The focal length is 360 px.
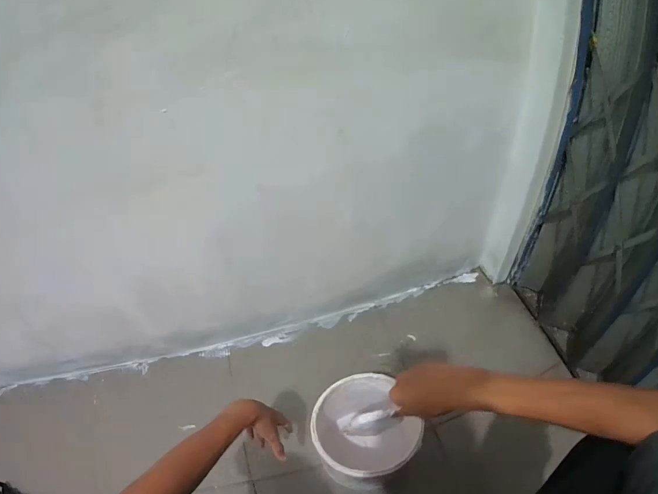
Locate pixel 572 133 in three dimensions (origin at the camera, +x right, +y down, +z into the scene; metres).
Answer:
(0.529, -0.250, 0.618)

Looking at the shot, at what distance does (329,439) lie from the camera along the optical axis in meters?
0.67

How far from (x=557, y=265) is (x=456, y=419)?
0.49 m

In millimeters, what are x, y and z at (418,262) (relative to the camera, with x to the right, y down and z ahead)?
(230, 40, 897)

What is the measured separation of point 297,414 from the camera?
703 millimetres

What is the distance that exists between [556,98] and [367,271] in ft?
1.94

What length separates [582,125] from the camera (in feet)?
1.98

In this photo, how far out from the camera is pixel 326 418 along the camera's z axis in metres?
0.68

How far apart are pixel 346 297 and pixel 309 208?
308 mm

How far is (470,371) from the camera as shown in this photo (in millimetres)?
346

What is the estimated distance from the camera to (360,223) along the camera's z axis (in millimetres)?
754

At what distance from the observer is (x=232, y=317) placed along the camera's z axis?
0.82 metres

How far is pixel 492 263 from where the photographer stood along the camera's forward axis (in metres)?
0.94

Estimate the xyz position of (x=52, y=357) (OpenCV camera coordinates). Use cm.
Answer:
(-70.2, 27.7, 67.4)

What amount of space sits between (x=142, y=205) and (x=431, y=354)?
717 millimetres

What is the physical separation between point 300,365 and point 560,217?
736 mm

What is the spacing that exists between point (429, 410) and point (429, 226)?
51.9cm

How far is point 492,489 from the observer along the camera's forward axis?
1.766 feet
